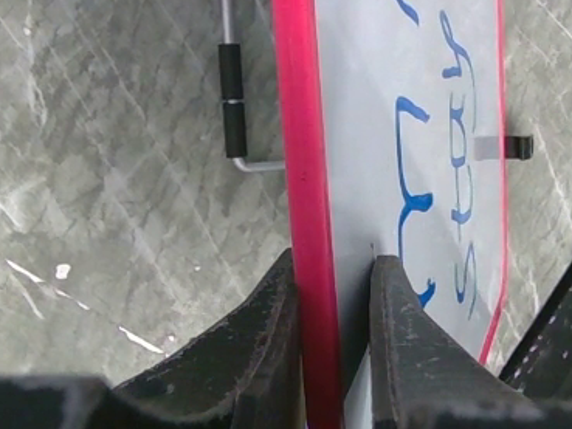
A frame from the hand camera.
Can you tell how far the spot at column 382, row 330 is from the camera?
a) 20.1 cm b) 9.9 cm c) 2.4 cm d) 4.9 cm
b
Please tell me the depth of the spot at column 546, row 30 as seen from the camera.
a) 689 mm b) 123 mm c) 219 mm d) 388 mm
d
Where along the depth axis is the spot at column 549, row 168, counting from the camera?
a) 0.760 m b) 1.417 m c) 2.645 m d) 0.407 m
d
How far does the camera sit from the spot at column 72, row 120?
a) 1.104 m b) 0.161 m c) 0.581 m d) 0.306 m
d
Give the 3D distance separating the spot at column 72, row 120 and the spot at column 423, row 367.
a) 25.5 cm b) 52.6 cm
a
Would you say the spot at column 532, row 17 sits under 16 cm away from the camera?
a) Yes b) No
b
